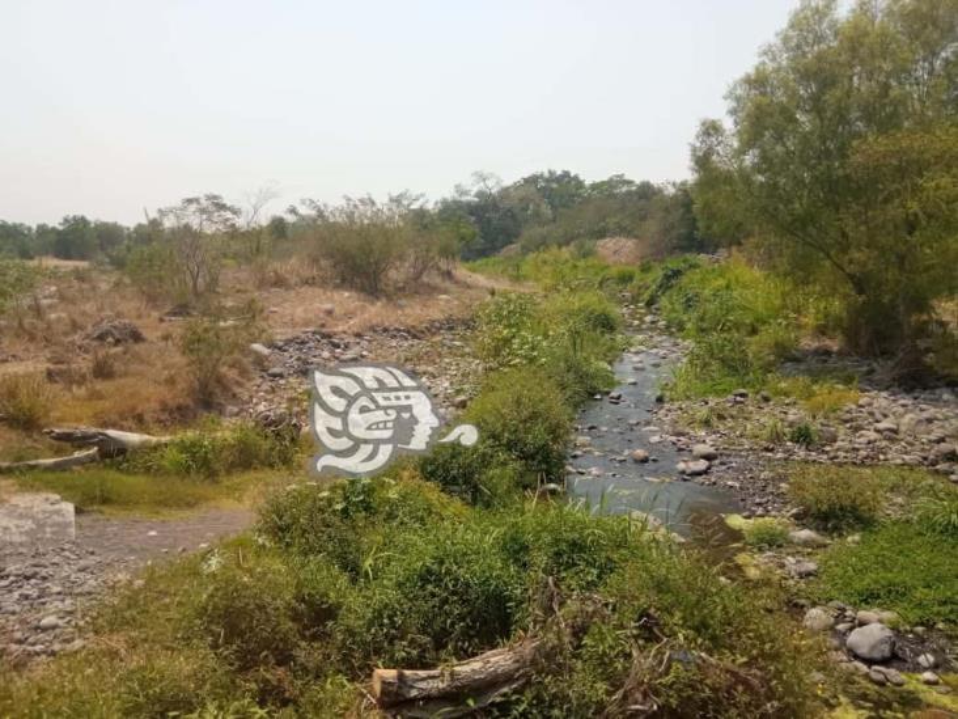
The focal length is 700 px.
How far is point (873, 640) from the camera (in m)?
4.762
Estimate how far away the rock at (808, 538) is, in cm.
631.6
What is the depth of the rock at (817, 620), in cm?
506.2
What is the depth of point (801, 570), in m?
5.762
